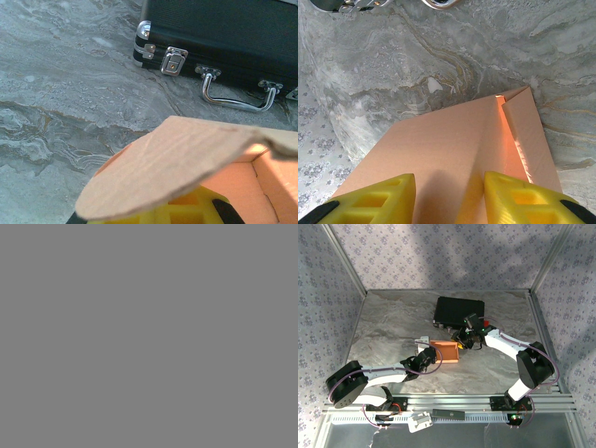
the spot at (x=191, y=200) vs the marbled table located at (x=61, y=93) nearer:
the spot at (x=191, y=200)
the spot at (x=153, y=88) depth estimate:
24.5 cm
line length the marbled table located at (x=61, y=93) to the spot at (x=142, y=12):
14.0 cm
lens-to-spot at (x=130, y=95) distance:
23.0 cm
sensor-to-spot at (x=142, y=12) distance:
22.8 cm
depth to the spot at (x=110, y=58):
26.0 cm
